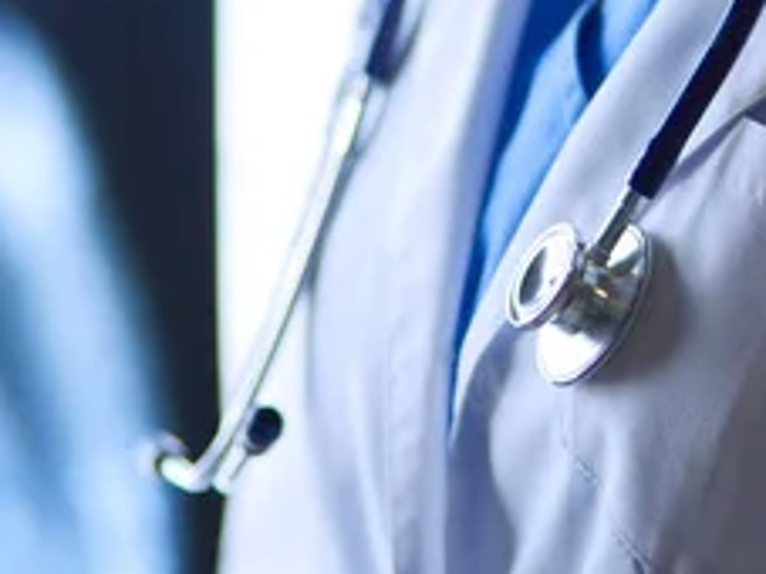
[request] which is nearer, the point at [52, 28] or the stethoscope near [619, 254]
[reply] the stethoscope near [619, 254]
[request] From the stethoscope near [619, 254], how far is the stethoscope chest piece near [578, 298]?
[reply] 1.9 cm
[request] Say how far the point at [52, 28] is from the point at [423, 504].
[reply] 40.2 cm
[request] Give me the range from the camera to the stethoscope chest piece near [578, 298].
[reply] 84.5 cm
